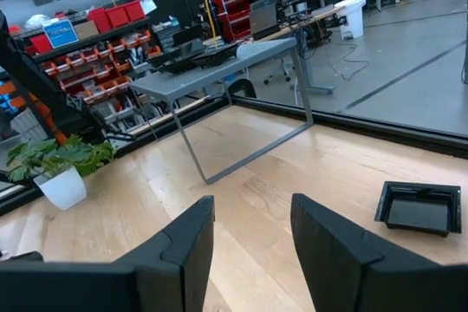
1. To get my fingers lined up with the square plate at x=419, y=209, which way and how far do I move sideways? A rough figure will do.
0.18 m right
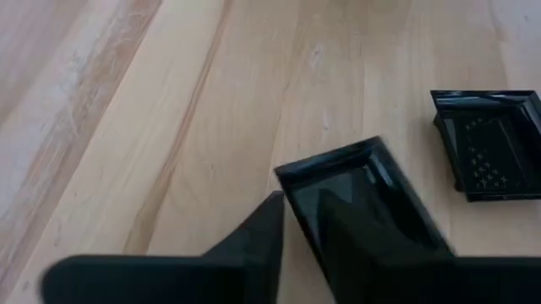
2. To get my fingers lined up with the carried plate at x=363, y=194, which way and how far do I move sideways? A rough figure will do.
0.03 m right
